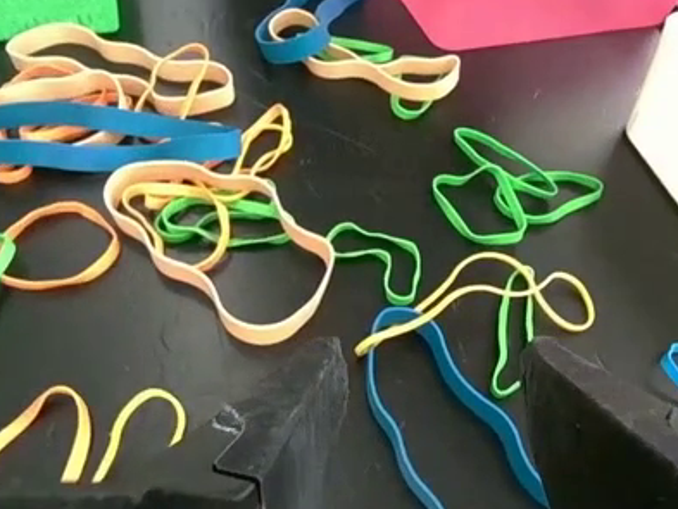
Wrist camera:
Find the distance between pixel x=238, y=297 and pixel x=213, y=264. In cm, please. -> 2.5 centimeters
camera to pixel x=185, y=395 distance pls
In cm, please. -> 26.5 centimeters
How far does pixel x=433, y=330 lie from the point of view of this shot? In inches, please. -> 10.9 inches
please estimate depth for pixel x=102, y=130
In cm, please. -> 35.1 centimeters
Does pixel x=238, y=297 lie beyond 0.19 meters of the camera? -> yep
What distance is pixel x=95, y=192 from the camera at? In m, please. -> 0.340 meters
